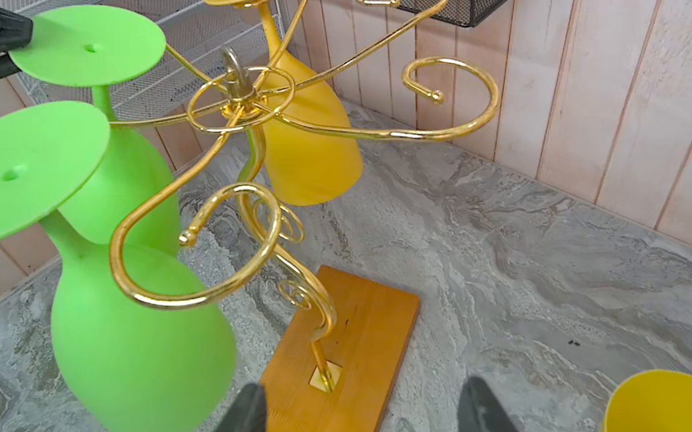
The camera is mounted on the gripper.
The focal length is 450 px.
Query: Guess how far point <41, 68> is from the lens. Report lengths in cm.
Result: 22.4 cm
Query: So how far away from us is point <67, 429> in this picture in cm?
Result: 48.5 cm
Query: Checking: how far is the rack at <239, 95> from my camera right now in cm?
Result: 22.7 cm
